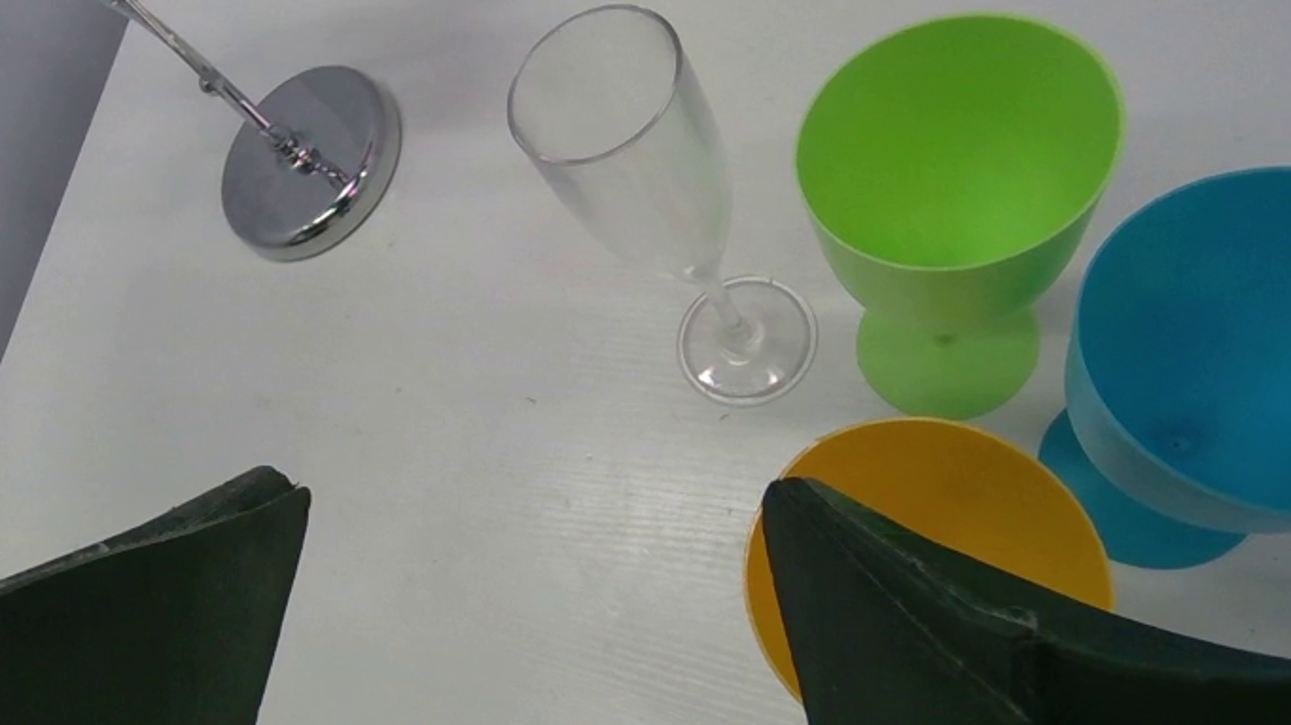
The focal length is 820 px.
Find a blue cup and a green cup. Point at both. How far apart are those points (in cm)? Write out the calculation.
Blue cup: pixel (1201, 442), depth: about 27.0 cm
Green cup: pixel (966, 122), depth: about 25.9 cm
Difference in the image plane: about 13.4 cm
Depth difference = 27.0 - 25.9 = 1.1 cm
Distance = sqrt(difference in the image plane^2 + depth difference^2) = sqrt(13.4^2 + 1.1^2) = 13.4 cm
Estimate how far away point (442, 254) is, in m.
0.51
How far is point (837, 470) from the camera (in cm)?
22.0
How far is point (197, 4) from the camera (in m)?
0.71
